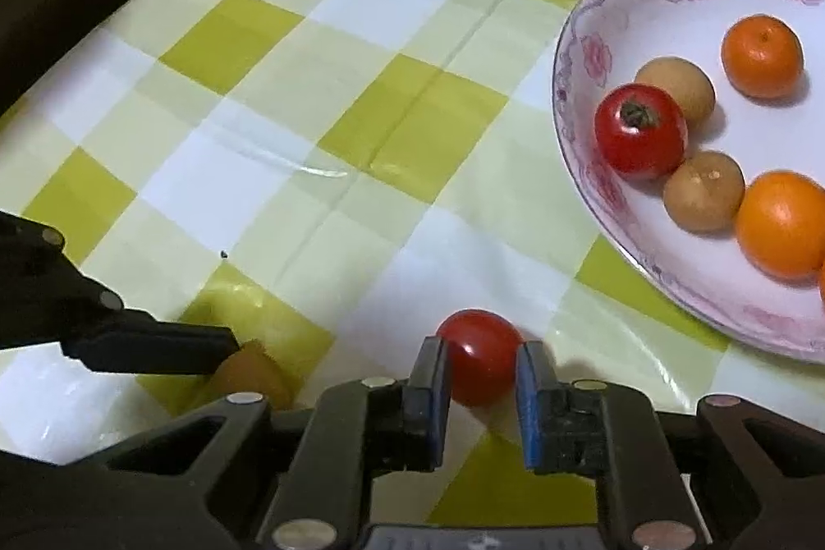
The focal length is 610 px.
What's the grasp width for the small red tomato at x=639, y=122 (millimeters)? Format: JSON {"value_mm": 29}
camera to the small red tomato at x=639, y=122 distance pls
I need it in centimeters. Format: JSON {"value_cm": 17.5}
